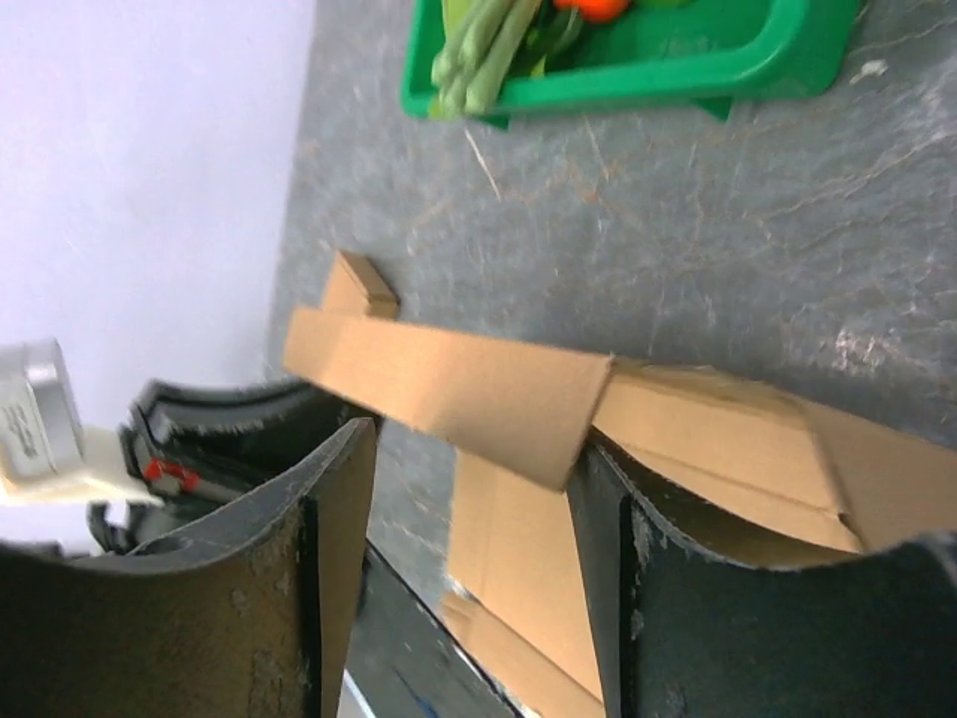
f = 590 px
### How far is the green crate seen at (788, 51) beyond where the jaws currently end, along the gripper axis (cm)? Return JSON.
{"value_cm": 10.4}

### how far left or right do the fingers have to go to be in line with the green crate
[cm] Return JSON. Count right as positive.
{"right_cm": 10.0}

